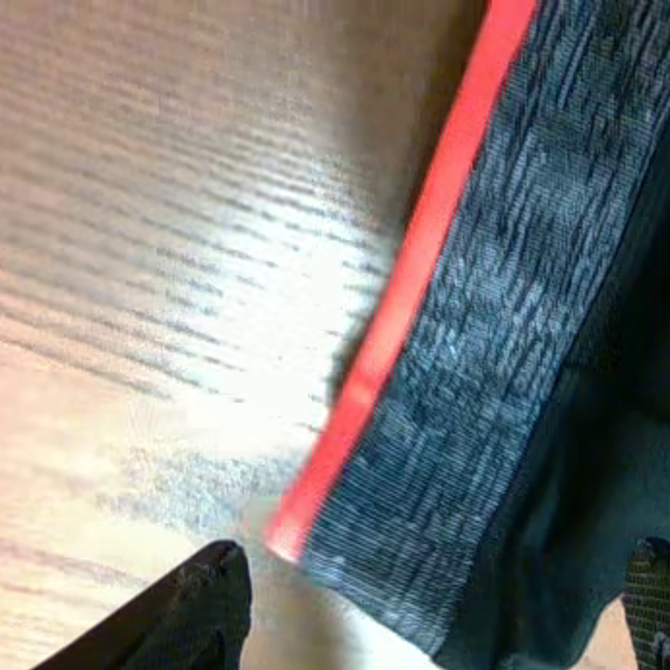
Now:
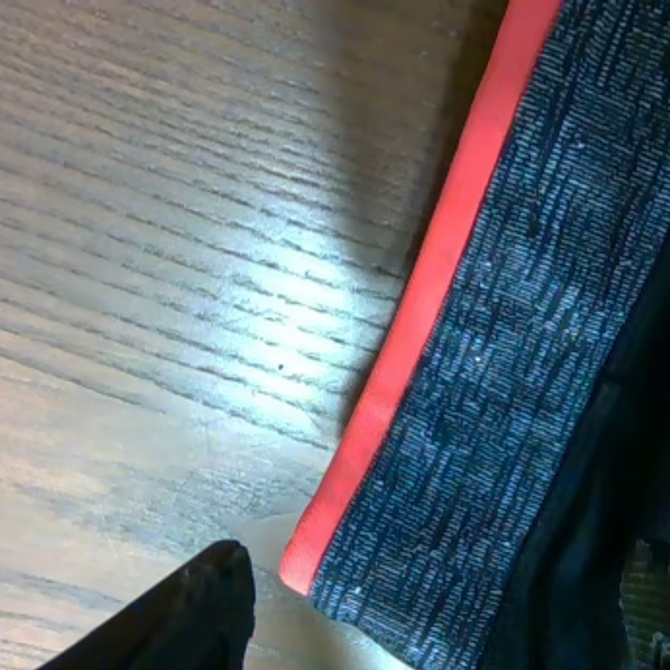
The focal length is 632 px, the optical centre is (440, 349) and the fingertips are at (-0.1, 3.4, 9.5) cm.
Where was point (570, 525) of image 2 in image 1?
[534, 499]
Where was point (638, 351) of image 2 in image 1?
[596, 341]
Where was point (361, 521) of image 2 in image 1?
[344, 496]
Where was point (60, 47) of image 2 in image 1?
[83, 69]
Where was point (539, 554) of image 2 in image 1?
[506, 527]
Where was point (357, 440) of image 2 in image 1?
[342, 423]
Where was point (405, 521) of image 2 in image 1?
[385, 497]
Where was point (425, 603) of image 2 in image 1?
[401, 571]
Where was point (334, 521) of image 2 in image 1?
[320, 496]
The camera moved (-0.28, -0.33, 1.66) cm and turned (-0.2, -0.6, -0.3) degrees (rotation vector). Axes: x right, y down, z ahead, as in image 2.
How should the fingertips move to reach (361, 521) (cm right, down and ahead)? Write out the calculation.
Same point in image 1: (344, 496)
Lens distortion: small
Without the rotation = (344, 496) rotated by (0.2, 0.6, 0.3) degrees = (350, 493)
Parallax in y = 493 - 521 = -28 px
Pixels from centre = 493 - 349 = 144 px
Depth = (focal length * move down - pixels from centre * move ahead) / parallax = (632 * (-0.33) - 144 * 1.66) / (-28) = (-208.56 - 239.04) / (-28) = -447.6 / (-28) = 16.0 cm
Right of the camera = (x - centre x) * depth / focal length = (361 - 440) * 16.0 / 632 = -2.0 cm
Down from the camera = (y - centre y) * depth / focal length = (521 - 349) * 16.0 / 632 = 4.4 cm
From the fingertips = (right, down, depth) - fingertips = (-2.0, 4.4, 16.0) - (-0.1, 3.4, 9.5) = (-1.9, 1.0, 6.5) cm
Between the fingers? no
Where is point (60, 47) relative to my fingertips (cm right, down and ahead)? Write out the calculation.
Same point in image 1: (83, 69)
Lens distortion: small
Without the rotation = (83, 69) rotated by (0.2, 0.6, 0.3) degrees = (93, 66)
Parallax in x = 93 - 60 = 33 px
Pixels from centre = 93 - 440 = -347 px
Depth = (focal length * move right - pixels from centre * move ahead) / parallax = (632 * (-0.28) - (-347) * 1.66) / 33 = (-176.96 - (-576.02)) / 33 = 399.06 / 33 = 12.1 cm
Right of the camera ≈ -7.4 cm
Down from the camera ≈ -5.9 cm
From the fingertips = (right, down, depth) - fingertips = (-7.4, -5.9, 12.1) - (-0.1, 3.4, 9.5) = (-7.3, -9.3, 2.6) cm
Between the fingers? no
